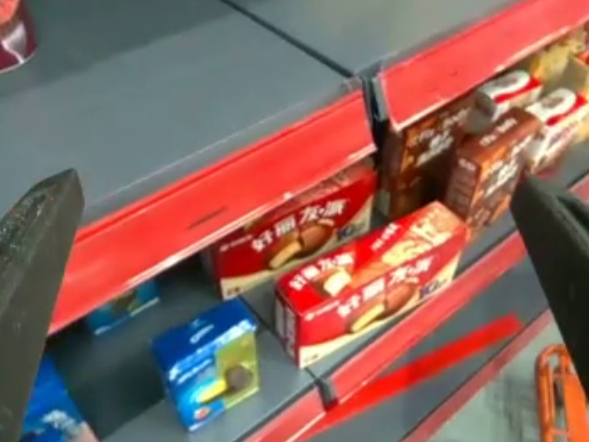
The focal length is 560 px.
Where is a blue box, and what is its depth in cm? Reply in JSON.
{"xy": [205, 366], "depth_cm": 53.1}
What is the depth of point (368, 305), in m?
0.629
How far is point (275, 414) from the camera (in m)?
0.602
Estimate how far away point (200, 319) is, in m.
0.546
